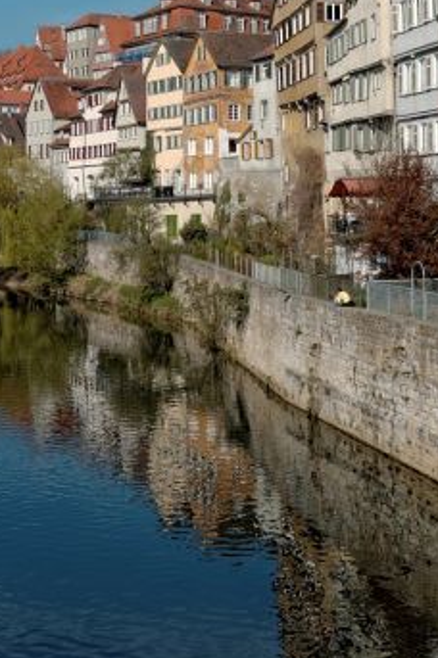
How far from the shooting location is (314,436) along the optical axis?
1235 inches

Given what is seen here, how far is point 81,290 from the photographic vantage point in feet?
202

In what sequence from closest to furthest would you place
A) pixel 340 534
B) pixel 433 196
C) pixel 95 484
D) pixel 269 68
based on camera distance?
pixel 340 534, pixel 95 484, pixel 433 196, pixel 269 68

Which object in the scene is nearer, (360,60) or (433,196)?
(433,196)

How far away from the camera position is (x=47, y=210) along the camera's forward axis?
62.8 metres

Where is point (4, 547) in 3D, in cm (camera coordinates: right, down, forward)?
(-373, 378, 2348)

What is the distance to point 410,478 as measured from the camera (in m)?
26.5

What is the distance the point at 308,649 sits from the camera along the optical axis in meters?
18.6

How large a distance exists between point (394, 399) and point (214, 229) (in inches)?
1235

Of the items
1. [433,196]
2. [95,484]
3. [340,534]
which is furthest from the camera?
[433,196]

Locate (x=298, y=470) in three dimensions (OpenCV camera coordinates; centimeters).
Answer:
(169, 298, 2835)

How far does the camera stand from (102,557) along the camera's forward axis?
75.2ft

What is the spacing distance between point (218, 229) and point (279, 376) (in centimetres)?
2168

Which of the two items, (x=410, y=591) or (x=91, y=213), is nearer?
(x=410, y=591)

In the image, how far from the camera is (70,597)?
20.8 meters

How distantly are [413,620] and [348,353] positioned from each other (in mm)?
11546

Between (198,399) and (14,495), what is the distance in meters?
10.7

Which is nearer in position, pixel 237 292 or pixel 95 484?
pixel 95 484

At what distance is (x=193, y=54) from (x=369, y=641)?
60.3m

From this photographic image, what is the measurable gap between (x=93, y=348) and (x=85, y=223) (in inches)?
726

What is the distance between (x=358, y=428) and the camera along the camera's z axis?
29891 mm

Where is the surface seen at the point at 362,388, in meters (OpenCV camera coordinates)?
(3.19, 1.30, 29.58)

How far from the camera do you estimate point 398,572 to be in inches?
845
